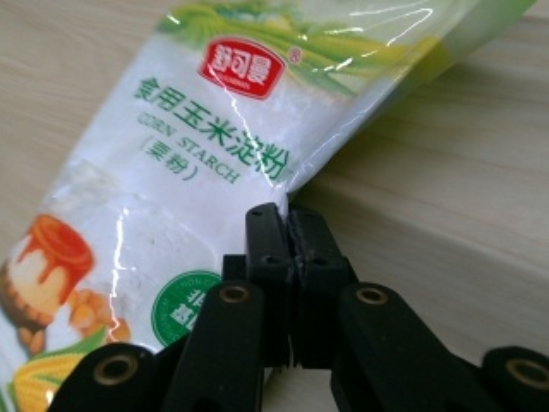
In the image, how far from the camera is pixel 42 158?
201 millimetres

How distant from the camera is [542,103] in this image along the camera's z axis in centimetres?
12.6

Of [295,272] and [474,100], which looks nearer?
[295,272]

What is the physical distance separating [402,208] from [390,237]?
0.036 feet

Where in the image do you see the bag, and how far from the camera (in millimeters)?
(208,155), 119 millimeters

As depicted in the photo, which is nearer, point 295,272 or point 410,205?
point 295,272

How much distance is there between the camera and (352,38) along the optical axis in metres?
0.109

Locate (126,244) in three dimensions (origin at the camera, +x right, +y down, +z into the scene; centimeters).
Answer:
(-4.6, 1.2, 11.2)

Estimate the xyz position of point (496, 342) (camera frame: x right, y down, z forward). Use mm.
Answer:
(63, 39, 112)

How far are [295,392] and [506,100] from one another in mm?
120

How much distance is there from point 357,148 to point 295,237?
0.218 feet

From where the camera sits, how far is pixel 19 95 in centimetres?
22.7

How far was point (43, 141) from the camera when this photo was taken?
205 mm

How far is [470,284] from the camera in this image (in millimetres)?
118

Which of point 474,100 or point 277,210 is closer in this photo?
point 277,210

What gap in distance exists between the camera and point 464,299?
0.117 meters

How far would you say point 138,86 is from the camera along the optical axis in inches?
5.64

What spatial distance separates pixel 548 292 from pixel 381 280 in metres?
0.044
